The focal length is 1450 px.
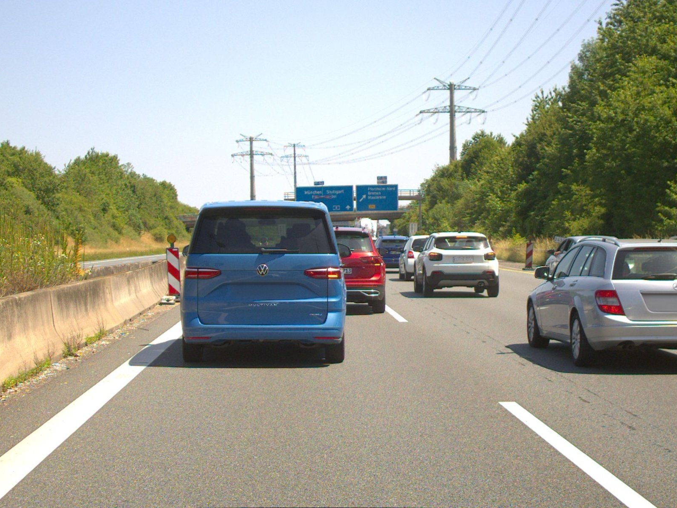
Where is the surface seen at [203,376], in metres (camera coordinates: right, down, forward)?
(-1.42, 1.28, 15.23)

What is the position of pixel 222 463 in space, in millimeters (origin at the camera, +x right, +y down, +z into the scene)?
(-761, 1366, 9506)

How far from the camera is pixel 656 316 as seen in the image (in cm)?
1525

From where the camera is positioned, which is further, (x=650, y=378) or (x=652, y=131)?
(x=652, y=131)

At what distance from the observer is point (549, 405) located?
507 inches

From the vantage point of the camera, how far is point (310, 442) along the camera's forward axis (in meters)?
10.4

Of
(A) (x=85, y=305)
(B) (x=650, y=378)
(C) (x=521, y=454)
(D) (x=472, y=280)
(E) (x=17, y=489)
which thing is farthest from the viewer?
(D) (x=472, y=280)

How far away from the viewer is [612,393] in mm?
13829

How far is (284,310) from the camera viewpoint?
16.0m

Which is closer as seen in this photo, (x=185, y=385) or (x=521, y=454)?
(x=521, y=454)

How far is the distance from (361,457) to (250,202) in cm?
693

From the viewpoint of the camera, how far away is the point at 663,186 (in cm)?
6144

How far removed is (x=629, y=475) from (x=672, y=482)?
302 millimetres

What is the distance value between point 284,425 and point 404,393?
111 inches

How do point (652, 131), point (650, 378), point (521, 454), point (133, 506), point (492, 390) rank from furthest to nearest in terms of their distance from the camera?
point (652, 131) → point (650, 378) → point (492, 390) → point (521, 454) → point (133, 506)

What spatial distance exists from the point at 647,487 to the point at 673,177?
54.3 meters

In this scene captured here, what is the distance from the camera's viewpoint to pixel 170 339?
801 inches

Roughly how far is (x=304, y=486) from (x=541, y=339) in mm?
10652

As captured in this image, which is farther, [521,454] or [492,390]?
[492,390]

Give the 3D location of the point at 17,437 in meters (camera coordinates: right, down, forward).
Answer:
(-2.36, 1.34, 10.63)

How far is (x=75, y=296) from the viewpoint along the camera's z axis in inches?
724

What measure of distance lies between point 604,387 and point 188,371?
4.42 metres

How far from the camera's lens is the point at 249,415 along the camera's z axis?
40.1ft
